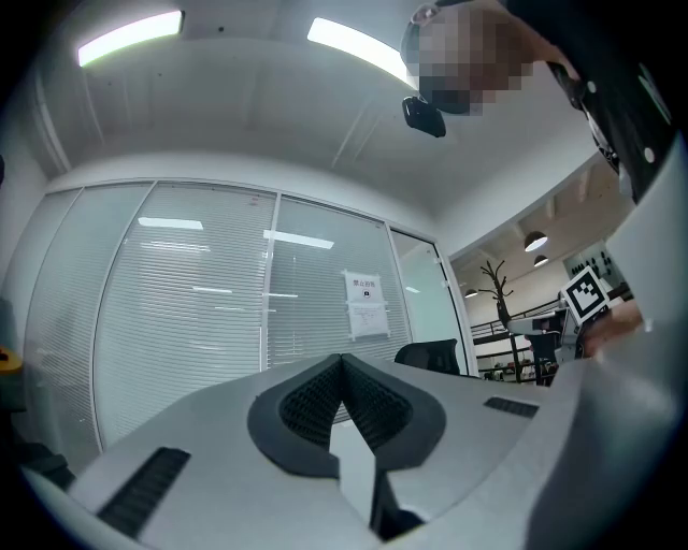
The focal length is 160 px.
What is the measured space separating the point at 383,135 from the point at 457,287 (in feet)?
7.02

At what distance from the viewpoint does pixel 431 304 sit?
152.3 centimetres

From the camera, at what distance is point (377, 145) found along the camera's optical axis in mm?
1751

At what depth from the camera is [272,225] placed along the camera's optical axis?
1050 mm

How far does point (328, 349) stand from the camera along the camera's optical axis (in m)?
0.90

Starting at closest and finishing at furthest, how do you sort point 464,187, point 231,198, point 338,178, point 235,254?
point 235,254 < point 231,198 < point 338,178 < point 464,187

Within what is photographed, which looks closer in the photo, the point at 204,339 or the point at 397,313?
the point at 204,339

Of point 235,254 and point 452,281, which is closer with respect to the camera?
point 235,254

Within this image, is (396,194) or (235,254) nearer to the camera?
(235,254)

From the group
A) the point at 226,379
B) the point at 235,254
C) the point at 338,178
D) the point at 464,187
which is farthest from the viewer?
the point at 464,187

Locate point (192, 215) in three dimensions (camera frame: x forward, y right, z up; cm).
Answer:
(82.6, -98.3, 40.2)

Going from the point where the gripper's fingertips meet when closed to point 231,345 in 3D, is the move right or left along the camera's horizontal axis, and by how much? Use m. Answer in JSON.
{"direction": "left", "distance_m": 0.555}

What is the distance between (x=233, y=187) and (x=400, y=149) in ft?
6.80

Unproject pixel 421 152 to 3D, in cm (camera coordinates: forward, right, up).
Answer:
(181.3, 113.4, 173.2)

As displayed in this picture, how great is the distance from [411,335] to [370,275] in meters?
0.58

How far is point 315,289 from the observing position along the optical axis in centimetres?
101.4

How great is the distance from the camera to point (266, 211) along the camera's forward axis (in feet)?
3.53

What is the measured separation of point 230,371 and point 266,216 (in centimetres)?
98.5

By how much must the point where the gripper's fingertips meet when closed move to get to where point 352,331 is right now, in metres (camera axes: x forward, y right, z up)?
(0.888, 0.064, -0.301)

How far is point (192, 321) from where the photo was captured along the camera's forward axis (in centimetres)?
64.2

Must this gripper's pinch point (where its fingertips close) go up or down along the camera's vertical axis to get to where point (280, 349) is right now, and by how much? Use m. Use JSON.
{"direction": "down", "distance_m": 0.341}

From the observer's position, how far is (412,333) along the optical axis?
119.3cm

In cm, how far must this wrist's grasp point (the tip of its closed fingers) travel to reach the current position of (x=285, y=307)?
85.6

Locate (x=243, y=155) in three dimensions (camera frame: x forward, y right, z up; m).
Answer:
(1.193, -0.917, 1.139)

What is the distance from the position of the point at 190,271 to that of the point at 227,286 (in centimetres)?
24.0

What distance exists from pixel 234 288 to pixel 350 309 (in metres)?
0.71

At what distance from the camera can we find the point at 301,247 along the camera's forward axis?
108.9 cm
